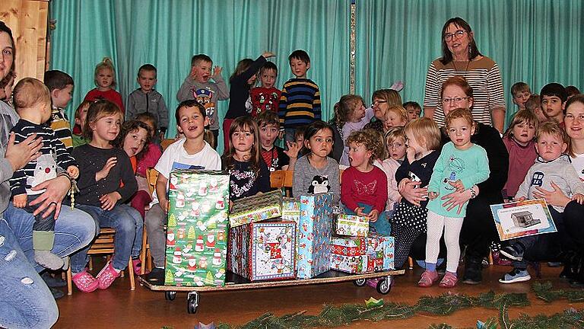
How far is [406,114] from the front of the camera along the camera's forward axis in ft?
18.8

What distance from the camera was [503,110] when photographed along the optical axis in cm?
489

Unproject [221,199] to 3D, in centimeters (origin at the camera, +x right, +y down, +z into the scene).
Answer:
(-34, 17, 348)

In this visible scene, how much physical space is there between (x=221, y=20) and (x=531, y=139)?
12.0ft

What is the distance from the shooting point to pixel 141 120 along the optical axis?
5457mm

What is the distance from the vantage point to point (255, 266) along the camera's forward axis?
3641 millimetres

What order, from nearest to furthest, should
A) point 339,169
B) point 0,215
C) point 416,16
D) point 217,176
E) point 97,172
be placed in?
point 0,215, point 217,176, point 97,172, point 339,169, point 416,16

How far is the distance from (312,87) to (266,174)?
250 centimetres

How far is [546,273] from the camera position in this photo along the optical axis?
16.3ft

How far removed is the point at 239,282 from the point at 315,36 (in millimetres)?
4762

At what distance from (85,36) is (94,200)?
3340 millimetres

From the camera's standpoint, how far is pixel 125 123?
502 centimetres

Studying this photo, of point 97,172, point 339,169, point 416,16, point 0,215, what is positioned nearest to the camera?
point 0,215

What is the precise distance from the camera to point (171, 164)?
14.0ft

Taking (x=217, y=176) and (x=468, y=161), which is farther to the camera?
(x=468, y=161)

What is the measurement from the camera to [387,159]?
523 cm

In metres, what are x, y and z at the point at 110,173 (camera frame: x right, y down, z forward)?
(-1.08, 0.05, 4.26)

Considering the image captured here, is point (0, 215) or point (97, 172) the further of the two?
point (97, 172)

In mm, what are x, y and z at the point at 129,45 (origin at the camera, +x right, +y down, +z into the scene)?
(-1633, -1197, 7207)

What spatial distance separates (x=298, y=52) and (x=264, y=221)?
349 cm

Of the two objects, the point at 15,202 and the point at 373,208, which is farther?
the point at 373,208

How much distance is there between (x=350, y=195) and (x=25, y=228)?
232 centimetres

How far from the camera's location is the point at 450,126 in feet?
14.3
